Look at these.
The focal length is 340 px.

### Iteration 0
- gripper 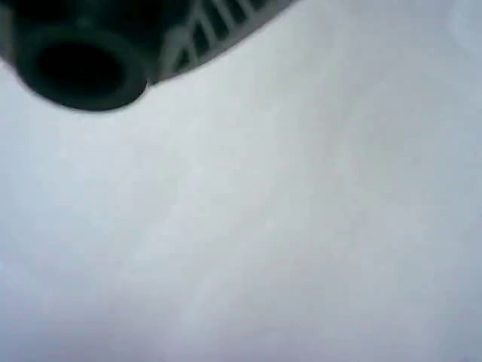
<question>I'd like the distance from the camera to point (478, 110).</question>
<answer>About 195mm</answer>

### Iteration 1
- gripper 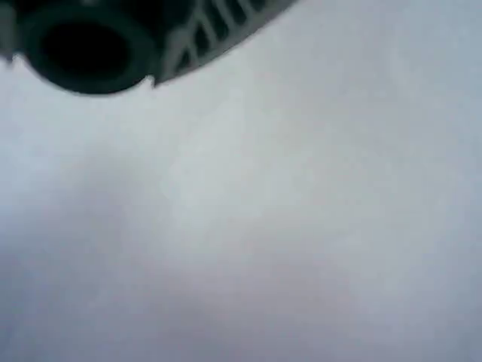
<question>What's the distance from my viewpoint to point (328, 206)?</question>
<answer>About 184mm</answer>
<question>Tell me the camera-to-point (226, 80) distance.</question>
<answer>About 155mm</answer>
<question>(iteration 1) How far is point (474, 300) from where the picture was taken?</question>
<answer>About 211mm</answer>

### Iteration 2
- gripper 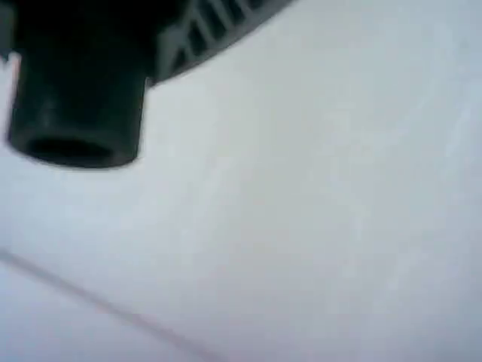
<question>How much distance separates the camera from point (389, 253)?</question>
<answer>About 258mm</answer>
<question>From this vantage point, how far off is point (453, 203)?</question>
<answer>About 255mm</answer>
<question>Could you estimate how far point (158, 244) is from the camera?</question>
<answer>About 261mm</answer>

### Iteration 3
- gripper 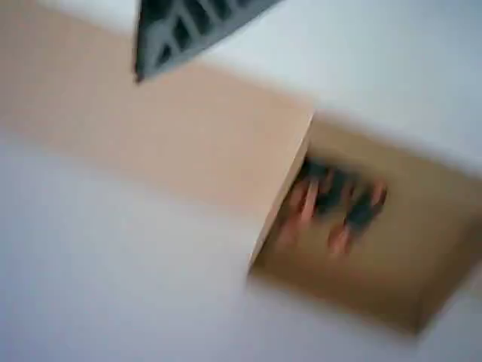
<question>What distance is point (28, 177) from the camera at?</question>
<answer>About 516mm</answer>
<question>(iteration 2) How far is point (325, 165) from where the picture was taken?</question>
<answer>About 256mm</answer>
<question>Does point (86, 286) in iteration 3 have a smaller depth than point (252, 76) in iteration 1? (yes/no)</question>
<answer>No</answer>
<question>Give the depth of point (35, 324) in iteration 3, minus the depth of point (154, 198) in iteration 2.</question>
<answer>120mm</answer>
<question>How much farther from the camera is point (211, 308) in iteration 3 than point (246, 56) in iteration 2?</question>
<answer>185mm</answer>
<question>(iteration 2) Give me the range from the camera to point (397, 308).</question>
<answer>About 260mm</answer>
